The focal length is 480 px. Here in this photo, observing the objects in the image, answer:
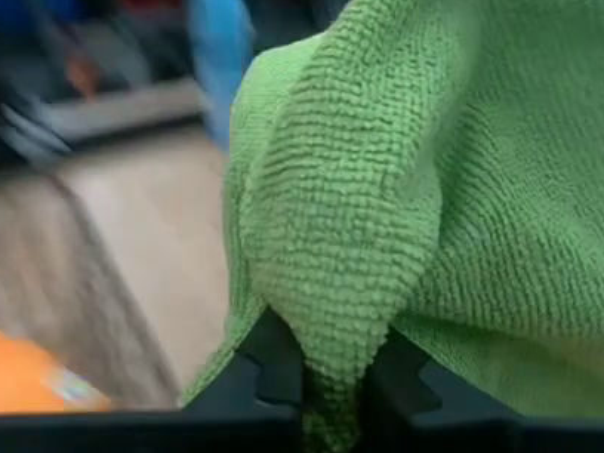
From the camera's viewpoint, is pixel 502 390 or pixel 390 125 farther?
pixel 502 390

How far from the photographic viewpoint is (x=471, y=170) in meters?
0.12

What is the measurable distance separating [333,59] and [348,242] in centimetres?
3.4

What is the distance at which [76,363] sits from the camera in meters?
0.35

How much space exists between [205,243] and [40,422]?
0.44m

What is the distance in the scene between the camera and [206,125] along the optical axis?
65.4 centimetres

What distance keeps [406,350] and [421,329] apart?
3.6 centimetres

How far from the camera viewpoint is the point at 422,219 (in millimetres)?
86

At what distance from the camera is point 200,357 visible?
1.170ft

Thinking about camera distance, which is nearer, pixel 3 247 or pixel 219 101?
pixel 3 247

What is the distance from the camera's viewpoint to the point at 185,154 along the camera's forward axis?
60.7 centimetres

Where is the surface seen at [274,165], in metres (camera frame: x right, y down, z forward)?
(-0.005, -0.011, 0.088)

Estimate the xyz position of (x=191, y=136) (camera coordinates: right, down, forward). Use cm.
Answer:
(-15.0, -12.1, 64.5)

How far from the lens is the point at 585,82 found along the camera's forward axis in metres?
0.12

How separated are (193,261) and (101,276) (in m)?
0.08

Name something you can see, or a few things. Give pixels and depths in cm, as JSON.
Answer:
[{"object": "fuzzy green microfiber towel", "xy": [499, 184], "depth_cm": 11.7}]

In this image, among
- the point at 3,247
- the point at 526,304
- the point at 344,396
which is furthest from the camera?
the point at 3,247

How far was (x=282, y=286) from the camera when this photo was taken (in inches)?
3.35
